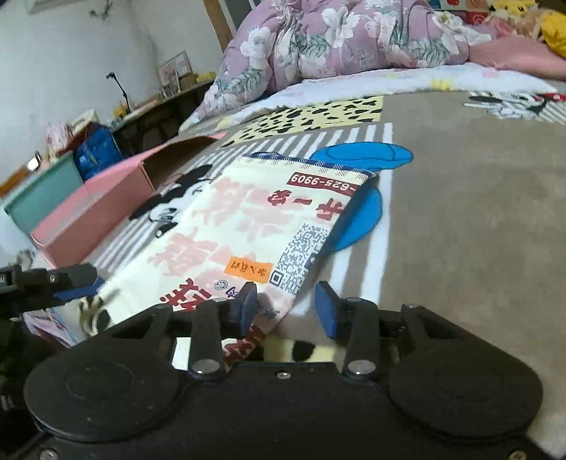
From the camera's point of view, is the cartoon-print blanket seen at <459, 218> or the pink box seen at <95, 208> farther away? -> The pink box.
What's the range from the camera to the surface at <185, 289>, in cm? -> Approx. 16.0 centimeters.
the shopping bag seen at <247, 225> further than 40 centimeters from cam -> No.
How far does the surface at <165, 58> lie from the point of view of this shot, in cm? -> Approx. 190.4 centimeters.
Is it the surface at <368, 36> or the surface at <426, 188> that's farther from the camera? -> The surface at <368, 36>.
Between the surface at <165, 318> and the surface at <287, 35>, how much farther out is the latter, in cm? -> Approx. 78.9 centimeters.
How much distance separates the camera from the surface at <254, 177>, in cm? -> Approx. 24.2 centimeters.
